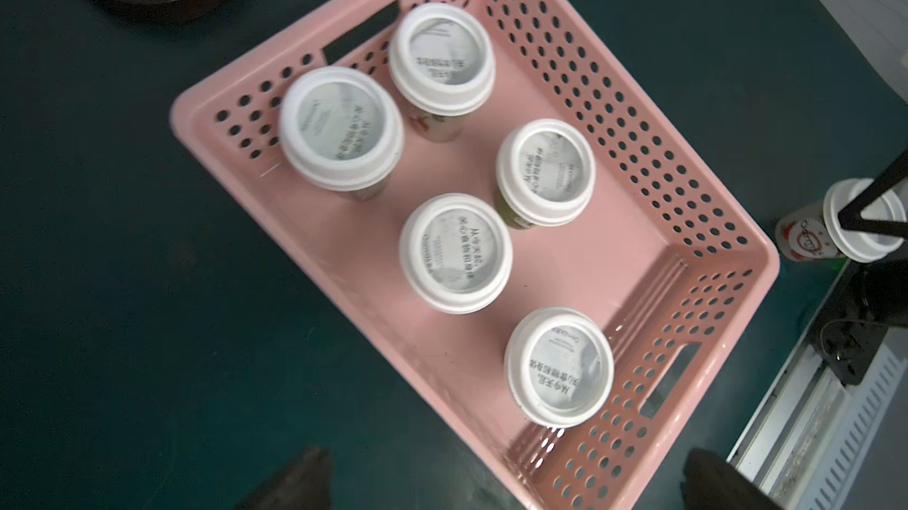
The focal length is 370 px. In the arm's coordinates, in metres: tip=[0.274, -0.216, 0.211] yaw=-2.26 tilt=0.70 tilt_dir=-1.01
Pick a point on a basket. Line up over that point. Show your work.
Basket: at (626, 274)
Going straight down, the gripper lands at: (450, 394)
Gap right in the image ≈ 0.163 m
Gap up in the image ≈ 0.085 m
Image right, in the arm's axes = (cos(yaw), sin(yaw)) = (cos(-2.26), sin(-2.26)) = (-0.636, -0.772)
Image up, in the arm's axes = (-sin(yaw), cos(yaw)) = (0.772, -0.636)
Move = gap right × image right + gap up × image up = 0.163 × (-0.636, -0.772) + 0.085 × (0.772, -0.636) = (-0.038, -0.180) m
Target = tip + move = (0.274, -0.216) + (-0.038, -0.180) = (0.236, -0.396) m
Distance to move = √((-0.038)² + (-0.180)²) = 0.184 m
Lined up already (within 0.02 m)? 0.184 ≥ 0.02, so no
